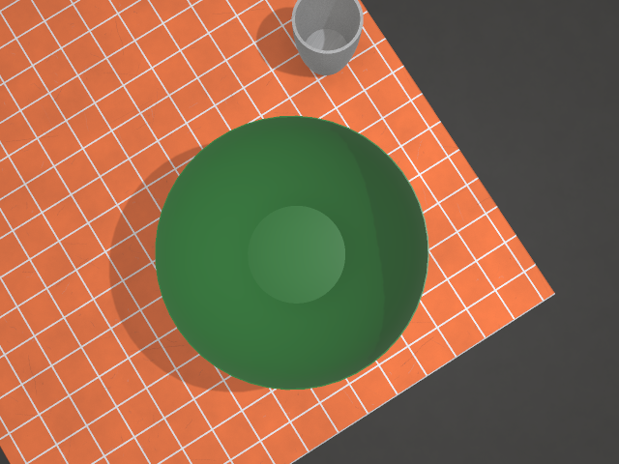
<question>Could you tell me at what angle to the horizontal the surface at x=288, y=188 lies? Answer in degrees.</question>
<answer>50</answer>
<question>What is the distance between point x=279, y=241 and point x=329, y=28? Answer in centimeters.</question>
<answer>26.2</answer>
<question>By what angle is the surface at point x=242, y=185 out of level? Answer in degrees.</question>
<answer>55</answer>
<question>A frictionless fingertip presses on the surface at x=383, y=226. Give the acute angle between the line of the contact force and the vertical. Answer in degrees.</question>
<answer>57</answer>
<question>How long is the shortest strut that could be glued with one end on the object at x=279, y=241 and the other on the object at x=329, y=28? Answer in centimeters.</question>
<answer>8.8</answer>
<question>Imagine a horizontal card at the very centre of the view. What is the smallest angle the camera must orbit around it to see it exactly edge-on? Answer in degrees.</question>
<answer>86</answer>
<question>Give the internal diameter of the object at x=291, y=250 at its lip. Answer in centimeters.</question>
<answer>25.4</answer>
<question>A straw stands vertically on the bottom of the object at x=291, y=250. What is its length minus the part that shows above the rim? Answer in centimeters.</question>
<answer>12.7</answer>
